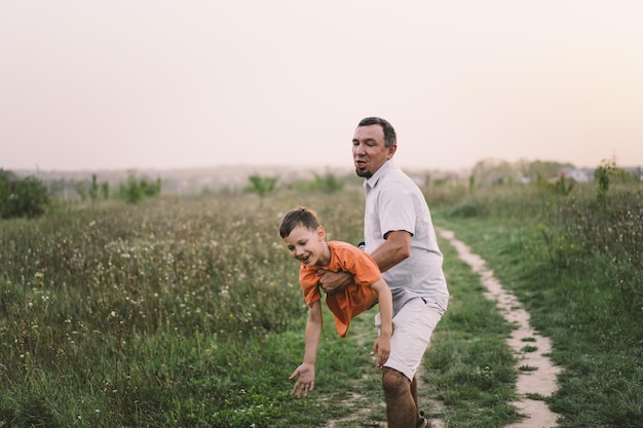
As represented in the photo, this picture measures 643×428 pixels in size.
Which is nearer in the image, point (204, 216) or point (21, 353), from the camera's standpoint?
point (21, 353)

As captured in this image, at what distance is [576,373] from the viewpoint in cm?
546

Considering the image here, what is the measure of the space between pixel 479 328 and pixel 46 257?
6.49 m

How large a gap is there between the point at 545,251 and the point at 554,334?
12.0 ft

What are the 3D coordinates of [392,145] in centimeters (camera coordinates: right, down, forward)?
(51, -49, 396)

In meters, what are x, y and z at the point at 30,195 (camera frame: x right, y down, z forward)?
(-7.93, -0.50, 15.15)

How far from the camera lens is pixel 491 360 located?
19.5 feet

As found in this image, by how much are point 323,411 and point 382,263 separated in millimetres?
2085

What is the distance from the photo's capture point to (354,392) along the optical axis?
17.7 feet

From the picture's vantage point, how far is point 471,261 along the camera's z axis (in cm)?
1199

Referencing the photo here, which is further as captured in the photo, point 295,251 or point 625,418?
point 625,418

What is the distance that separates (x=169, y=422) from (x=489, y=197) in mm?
18747

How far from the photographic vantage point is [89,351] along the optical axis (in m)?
5.51

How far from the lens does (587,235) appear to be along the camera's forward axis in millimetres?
9305

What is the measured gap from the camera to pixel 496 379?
5484mm

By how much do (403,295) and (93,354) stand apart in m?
3.44

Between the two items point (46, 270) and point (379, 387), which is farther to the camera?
point (46, 270)

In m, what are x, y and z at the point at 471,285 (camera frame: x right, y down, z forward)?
(2.62, 1.25, 9.70)

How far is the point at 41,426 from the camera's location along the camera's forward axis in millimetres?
4426

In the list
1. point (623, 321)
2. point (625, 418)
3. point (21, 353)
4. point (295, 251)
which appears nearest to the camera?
point (295, 251)

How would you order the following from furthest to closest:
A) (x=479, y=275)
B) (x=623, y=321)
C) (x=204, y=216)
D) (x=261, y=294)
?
(x=204, y=216), (x=479, y=275), (x=261, y=294), (x=623, y=321)

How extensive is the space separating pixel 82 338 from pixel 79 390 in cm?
119

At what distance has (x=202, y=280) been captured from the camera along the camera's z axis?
7.85 metres
